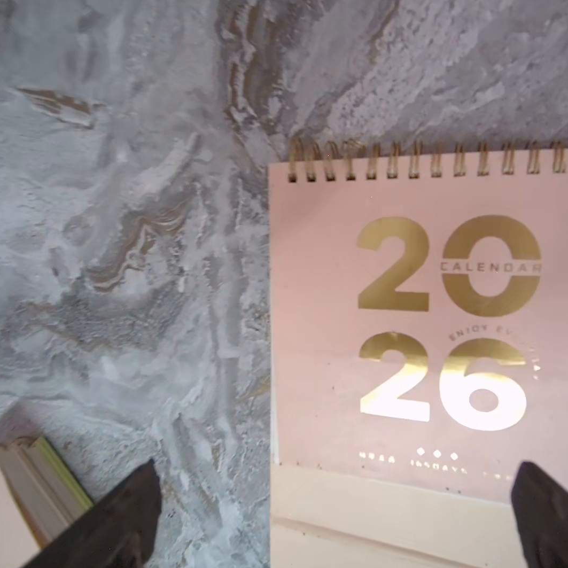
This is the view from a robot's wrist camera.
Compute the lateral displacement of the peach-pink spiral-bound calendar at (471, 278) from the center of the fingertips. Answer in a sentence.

The TCP must translate sideways to align with the peach-pink spiral-bound calendar at (471, 278), by 5 cm right.

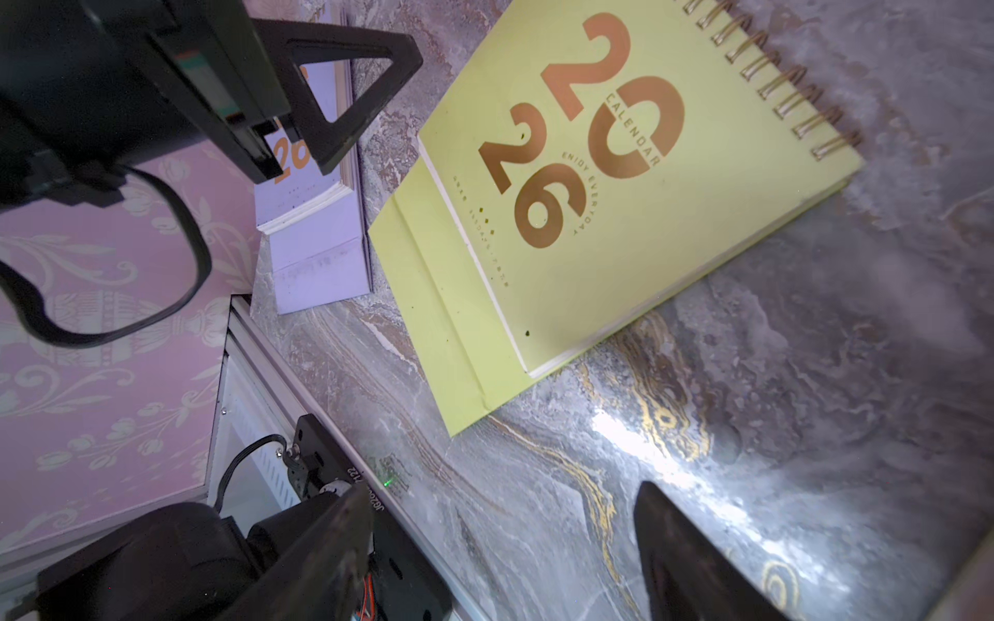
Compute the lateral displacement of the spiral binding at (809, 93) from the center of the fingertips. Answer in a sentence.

The TCP must translate sideways to align with the spiral binding at (809, 93), by 10 cm right.

